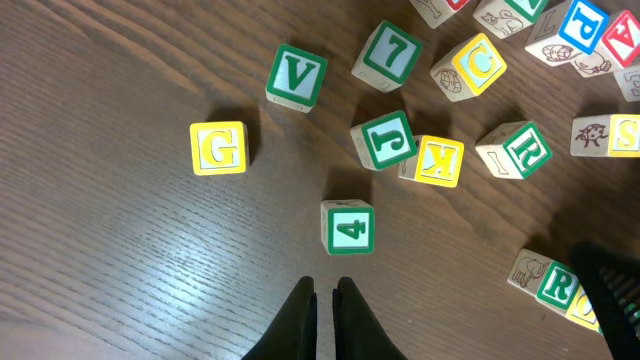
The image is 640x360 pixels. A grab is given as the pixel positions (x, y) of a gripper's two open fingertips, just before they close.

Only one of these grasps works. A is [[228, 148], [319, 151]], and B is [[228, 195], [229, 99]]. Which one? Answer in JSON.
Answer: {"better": "B", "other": "finger_hits_object"}

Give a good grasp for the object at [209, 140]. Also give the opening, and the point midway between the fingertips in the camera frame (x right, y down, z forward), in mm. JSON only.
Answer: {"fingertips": [[183, 149], [266, 146]], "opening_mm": 53, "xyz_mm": [-63, -21, 211]}

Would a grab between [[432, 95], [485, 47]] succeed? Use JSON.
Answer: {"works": true}

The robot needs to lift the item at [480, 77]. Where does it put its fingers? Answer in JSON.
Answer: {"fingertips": [[429, 45], [484, 101]]}

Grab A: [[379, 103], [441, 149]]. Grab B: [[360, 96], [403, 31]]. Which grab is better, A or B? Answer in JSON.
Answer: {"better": "B", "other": "finger_hits_object"}

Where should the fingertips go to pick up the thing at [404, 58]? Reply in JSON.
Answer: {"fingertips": [[347, 41], [412, 83]]}

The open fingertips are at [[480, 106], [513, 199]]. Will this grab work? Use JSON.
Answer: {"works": true}

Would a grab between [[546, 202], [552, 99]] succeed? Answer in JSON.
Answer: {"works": false, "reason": "misses"}

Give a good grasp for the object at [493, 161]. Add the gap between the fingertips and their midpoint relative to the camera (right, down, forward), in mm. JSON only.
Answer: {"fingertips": [[503, 202], [510, 96]], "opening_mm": 79, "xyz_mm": [138, -22, 241]}

